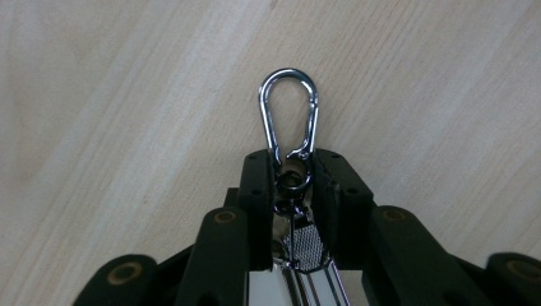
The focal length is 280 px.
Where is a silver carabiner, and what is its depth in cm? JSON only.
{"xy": [301, 154], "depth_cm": 9.1}
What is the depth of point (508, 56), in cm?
10.2
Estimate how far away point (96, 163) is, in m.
0.11
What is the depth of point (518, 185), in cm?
11.0
